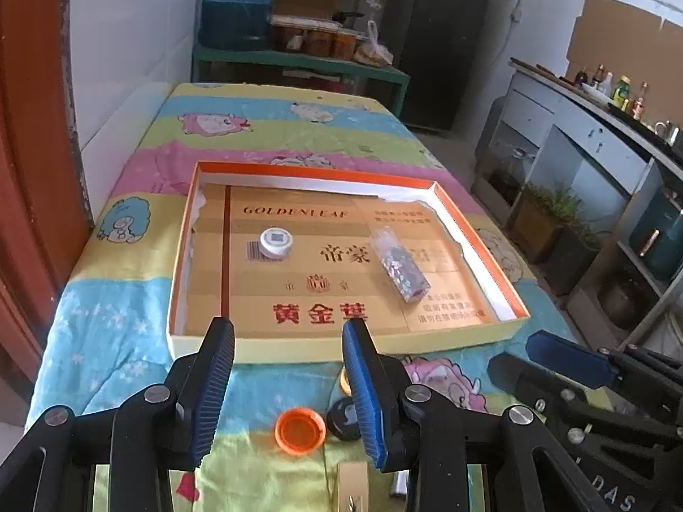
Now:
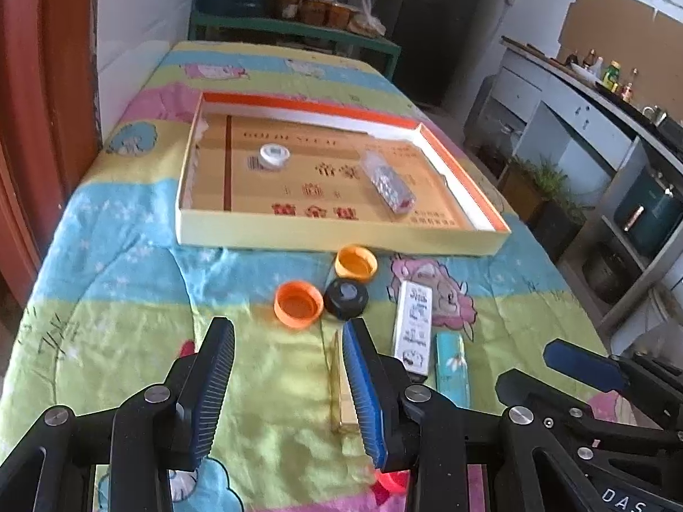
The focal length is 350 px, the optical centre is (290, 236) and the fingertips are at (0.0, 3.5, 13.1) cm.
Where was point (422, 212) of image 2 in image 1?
[436, 296]
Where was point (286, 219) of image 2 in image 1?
[288, 332]
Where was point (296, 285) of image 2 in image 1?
[298, 411]
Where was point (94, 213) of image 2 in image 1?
[85, 319]
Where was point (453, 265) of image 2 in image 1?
[467, 359]
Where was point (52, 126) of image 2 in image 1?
[32, 223]
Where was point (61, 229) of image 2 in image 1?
[53, 336]
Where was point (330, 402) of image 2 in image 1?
out of view
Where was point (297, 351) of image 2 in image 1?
[298, 480]
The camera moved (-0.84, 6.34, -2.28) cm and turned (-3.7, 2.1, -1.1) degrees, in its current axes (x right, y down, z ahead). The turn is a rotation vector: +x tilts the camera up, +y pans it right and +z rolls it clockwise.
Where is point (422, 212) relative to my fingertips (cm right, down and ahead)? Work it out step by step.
Same point in image 1: (436, 296)
Lens distortion: too large to triangulate
Depth by eye: about 33.5 cm
Right of the camera: about 13.4 cm
Down from the camera: about -2.5 cm
Offset = (right, down, depth) - fingertips = (13.4, -2.5, 33.5) - (0.0, 3.5, 13.1) = (13.4, -6.0, 20.4) cm
If I closed now, would that point be between the fingertips? no
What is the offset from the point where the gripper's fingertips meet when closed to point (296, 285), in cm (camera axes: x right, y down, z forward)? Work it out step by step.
Same point in image 1: (298, 411)
Lens distortion: too large to triangulate
Depth by eye: about 22.5 cm
Right of the camera = (x - centre x) * depth / focal length = (296 - 290) * 22.5 / 350 = 0.4 cm
Down from the camera = (y - centre y) * depth / focal length = (285 - 236) * 22.5 / 350 = 3.1 cm
Offset = (right, down, depth) - fingertips = (0.4, 3.1, 22.5) - (0.0, 3.5, 13.1) = (0.4, -0.4, 9.4) cm
If I closed now, would that point be between the fingertips? no
